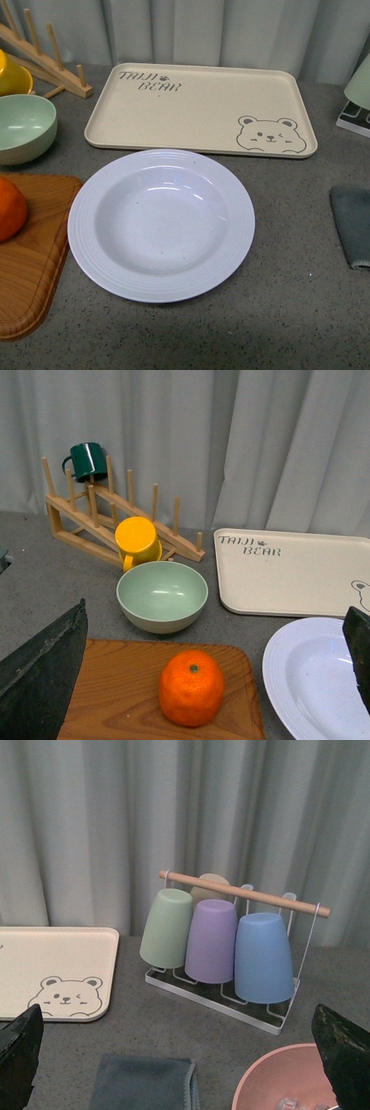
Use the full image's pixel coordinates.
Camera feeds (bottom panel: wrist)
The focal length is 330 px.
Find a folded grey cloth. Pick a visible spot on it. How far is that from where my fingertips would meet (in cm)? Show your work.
Where the fingertips would meet: at (169, 1012), depth ≈ 10.0 cm
Folded grey cloth: at (143, 1097), depth ≈ 37.2 cm
Ahead = object depth − fingertip depth = 37.2 − 10.0 = 27.2 cm
Right of the fingertips ≈ -0.8 cm
Down from the fingertips ≈ 15.7 cm
Total distance = √(ahead² + right² + down²) = √(27.2² + (-0.8)² + 15.7²) = 31.4 cm
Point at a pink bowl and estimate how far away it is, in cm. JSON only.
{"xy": [268, 1088], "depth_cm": 31.4}
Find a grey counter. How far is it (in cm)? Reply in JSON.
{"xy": [350, 984], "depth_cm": 56.4}
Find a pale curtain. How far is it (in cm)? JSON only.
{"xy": [85, 819], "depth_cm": 58.0}
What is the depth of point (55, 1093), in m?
0.384
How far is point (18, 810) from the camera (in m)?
0.583
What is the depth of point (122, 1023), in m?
0.483
